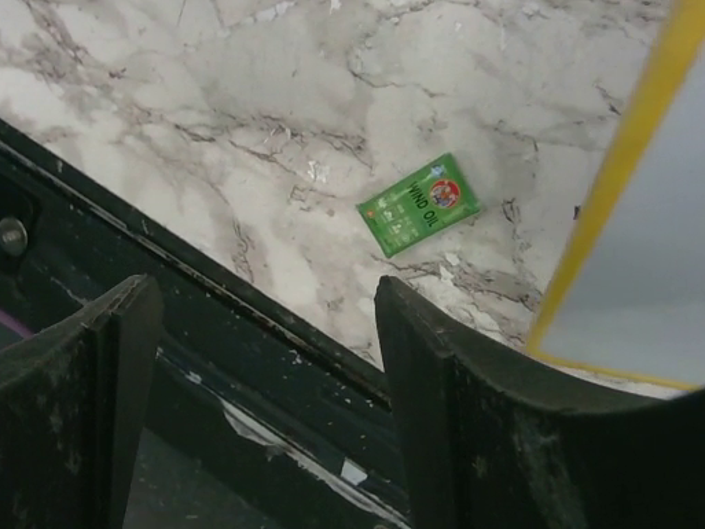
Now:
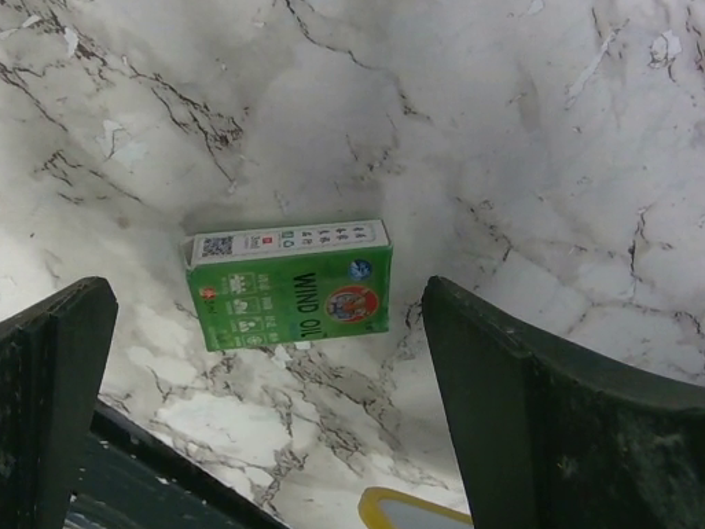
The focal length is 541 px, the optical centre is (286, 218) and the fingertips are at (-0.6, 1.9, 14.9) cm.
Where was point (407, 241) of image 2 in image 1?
[473, 161]
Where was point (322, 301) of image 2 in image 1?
[427, 197]
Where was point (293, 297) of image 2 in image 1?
[412, 199]
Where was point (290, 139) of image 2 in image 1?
[387, 133]
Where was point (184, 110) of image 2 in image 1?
[338, 141]
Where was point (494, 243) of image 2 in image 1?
[523, 143]
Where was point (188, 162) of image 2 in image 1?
[349, 166]
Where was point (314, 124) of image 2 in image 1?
[394, 121]
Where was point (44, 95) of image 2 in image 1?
[283, 161]
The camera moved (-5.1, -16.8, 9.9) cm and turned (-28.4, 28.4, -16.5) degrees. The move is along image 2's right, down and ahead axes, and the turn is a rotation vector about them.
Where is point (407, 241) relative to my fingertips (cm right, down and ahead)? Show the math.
Match in image 1: (473, 161)
Lens distortion: small
Without the rotation = (473, 161) rotated by (28.4, -28.4, 16.5) degrees = (256, -115)
Parallax in y = -115 - 241 = -356 px
Pixels from centre = -115 - 218 = -333 px
Depth = (focal length * move down - pixels from centre * move ahead) / parallax = (541 * (-16.8) - (-333) * 9.9) / (-356) = (-9088.8 - (-3296.7)) / (-356) = -5792.1 / (-356) = 16.3 cm
Right of the camera = (x - centre x) * depth / focal length = (407 - 286) * 16.3 / 541 = 3.6 cm
Down from the camera = (y - centre y) * depth / focal length = (241 - 218) * 16.3 / 541 = 0.7 cm
Offset = (right, down, depth) - fingertips = (3.6, 0.7, 16.3) - (-0.6, 1.9, 14.9) = (4.2, -1.2, 1.4) cm
Between the fingers? no
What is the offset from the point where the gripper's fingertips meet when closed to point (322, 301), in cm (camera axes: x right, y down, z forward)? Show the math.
Match in image 1: (427, 197)
Lens distortion: small
Without the rotation = (427, 197) rotated by (28.4, -28.4, 16.5) degrees = (196, -95)
Parallax in y = -95 - 301 = -396 px
Pixels from centre = -95 - 218 = -313 px
Depth = (focal length * move down - pixels from centre * move ahead) / parallax = (541 * (-16.8) - (-313) * 9.9) / (-396) = (-9088.8 - (-3098.7)) / (-396) = -5990.1 / (-396) = 15.1 cm
Right of the camera = (x - centre x) * depth / focal length = (322 - 286) * 15.1 / 541 = 1.0 cm
Down from the camera = (y - centre y) * depth / focal length = (301 - 218) * 15.1 / 541 = 2.3 cm
Offset = (right, down, depth) - fingertips = (1.0, 2.3, 15.1) - (-0.6, 1.9, 14.9) = (1.6, 0.4, 0.2) cm
Between the fingers? yes
